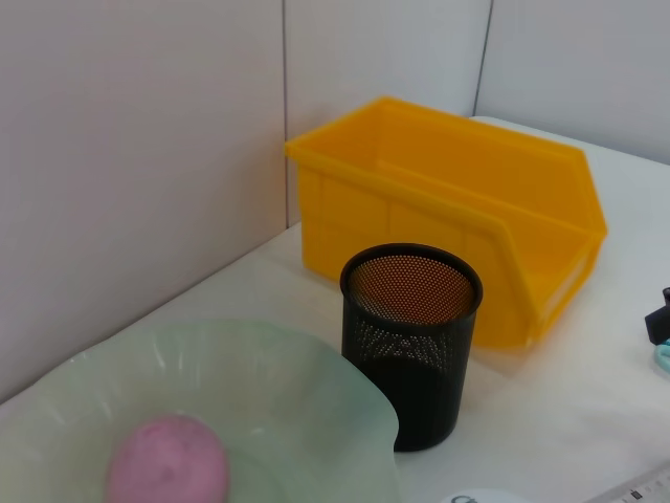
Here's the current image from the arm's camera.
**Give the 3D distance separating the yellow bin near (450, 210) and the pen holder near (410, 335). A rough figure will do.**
Estimated: 11 cm.

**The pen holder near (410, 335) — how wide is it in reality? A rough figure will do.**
I'd estimate 8 cm.

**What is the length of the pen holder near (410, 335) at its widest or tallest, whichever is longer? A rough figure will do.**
Approximately 13 cm.

